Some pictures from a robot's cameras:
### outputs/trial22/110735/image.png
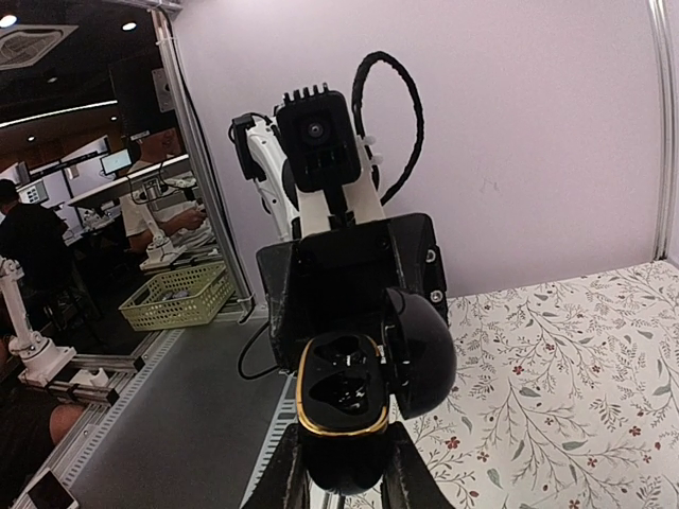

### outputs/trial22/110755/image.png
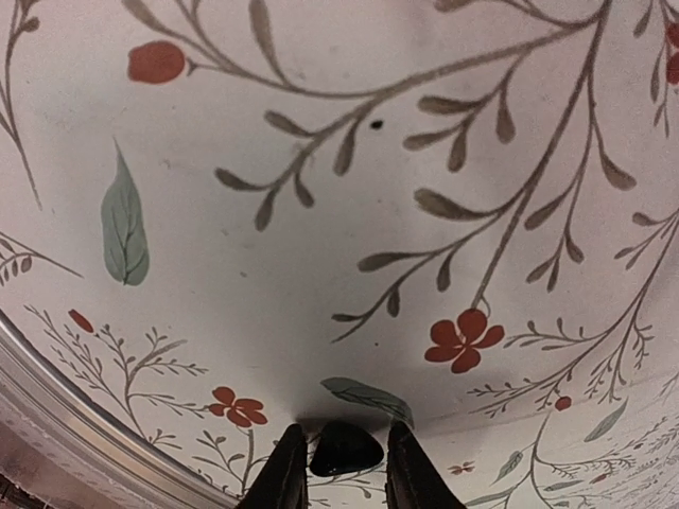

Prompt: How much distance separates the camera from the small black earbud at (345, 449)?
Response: roughly 0.091 meters

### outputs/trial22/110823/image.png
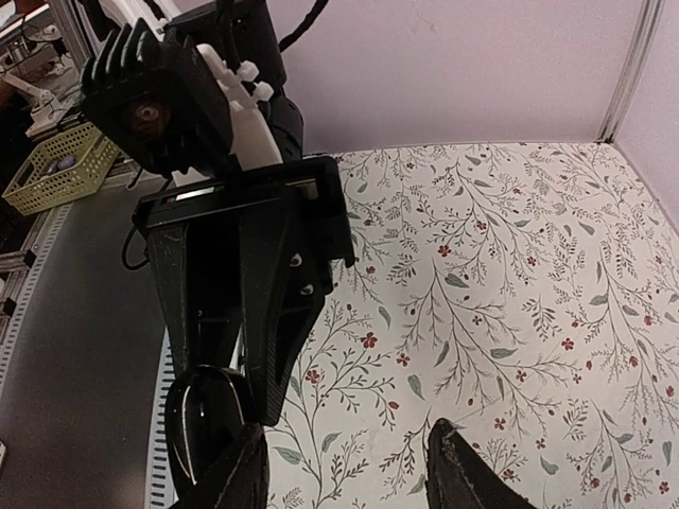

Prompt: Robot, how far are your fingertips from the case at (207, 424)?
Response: roughly 0.040 meters

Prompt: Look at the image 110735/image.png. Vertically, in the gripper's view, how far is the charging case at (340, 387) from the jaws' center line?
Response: 0.018 meters up

